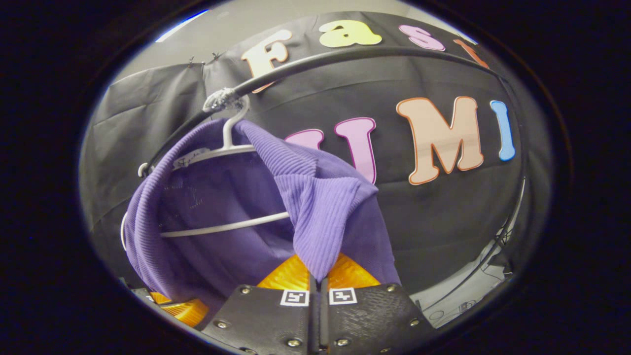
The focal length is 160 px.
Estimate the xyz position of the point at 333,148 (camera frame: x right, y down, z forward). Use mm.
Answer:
(53, -120, 486)

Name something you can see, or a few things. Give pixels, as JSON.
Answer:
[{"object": "hanger", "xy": [231, 147]}]

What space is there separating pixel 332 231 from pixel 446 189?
0.53 metres

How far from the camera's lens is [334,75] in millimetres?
390

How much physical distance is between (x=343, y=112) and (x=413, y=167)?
0.29m

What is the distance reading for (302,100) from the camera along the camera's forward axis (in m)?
0.45

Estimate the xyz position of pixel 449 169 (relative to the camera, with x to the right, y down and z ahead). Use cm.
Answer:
(43.4, -4.4, 38.1)

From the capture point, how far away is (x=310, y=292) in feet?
0.22

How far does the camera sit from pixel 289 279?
8.1cm

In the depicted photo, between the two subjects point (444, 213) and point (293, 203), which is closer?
point (293, 203)

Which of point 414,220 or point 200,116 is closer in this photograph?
point 200,116

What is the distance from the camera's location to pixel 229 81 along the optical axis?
0.45 meters

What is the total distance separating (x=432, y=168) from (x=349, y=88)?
38.1cm

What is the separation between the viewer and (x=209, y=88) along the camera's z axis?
0.44m

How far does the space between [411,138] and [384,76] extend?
23.7 centimetres

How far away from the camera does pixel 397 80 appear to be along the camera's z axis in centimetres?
33.7

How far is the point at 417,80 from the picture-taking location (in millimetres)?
314

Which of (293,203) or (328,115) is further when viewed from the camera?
(328,115)
